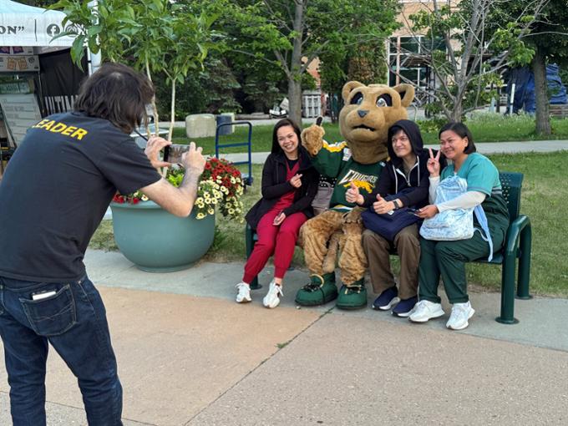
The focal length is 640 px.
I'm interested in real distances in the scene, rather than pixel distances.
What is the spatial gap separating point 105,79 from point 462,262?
2.63 m

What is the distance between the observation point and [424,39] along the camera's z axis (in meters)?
7.43

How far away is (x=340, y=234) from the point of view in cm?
487

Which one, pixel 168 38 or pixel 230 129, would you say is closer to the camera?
pixel 168 38

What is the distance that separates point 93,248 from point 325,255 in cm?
300

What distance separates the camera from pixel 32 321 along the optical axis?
7.72 feet

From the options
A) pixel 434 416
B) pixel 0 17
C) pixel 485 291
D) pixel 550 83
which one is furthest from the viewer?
pixel 550 83

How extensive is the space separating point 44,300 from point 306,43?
14.1m

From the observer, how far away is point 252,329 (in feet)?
14.2

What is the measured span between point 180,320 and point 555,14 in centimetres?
1120

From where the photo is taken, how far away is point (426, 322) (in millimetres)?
4309

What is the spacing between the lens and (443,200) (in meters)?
4.26

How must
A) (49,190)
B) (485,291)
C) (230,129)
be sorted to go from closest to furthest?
1. (49,190)
2. (485,291)
3. (230,129)

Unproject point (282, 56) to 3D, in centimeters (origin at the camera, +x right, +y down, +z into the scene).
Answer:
(-3, -374, 1526)

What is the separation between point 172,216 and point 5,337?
292 cm

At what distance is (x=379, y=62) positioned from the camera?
2195 centimetres

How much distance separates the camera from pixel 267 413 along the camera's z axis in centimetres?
320

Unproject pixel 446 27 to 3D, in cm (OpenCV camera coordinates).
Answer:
(170, -194, 669)

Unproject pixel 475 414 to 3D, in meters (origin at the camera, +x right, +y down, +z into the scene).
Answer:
(0.94, 0.98, 3.12)

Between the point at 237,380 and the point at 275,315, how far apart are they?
1.07 metres

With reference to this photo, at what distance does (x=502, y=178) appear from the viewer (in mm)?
4707

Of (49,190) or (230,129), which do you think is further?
(230,129)

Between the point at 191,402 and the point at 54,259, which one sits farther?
the point at 191,402
